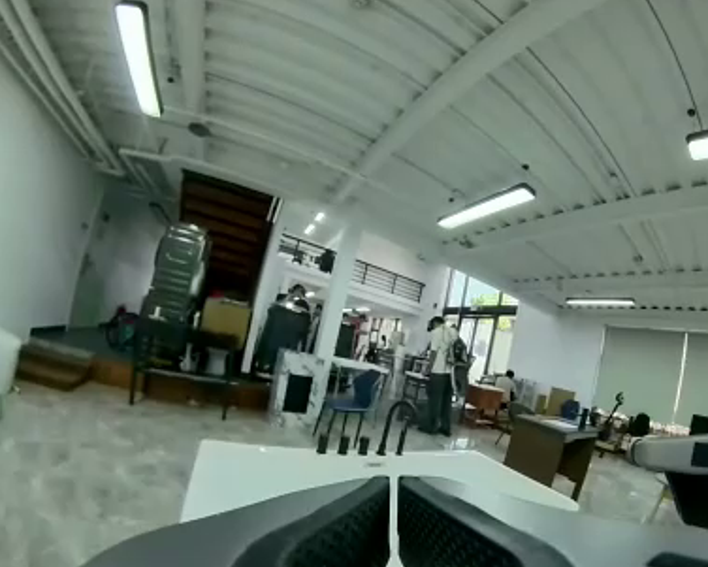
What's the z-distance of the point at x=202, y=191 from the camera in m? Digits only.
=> 3.72
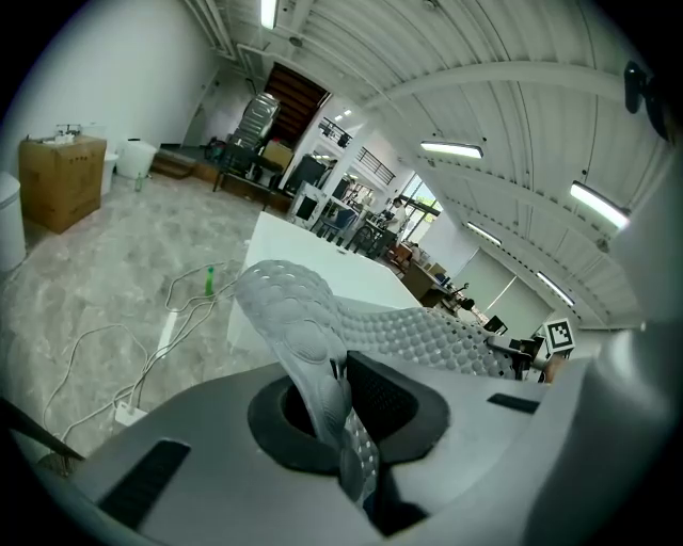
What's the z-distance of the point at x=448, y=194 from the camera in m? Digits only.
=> 4.10
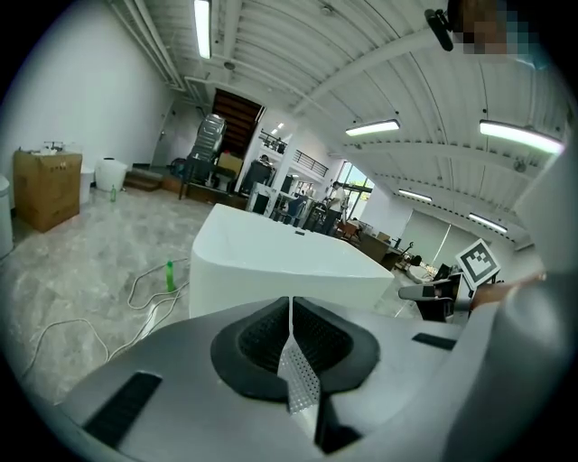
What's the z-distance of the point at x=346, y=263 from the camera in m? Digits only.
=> 1.34
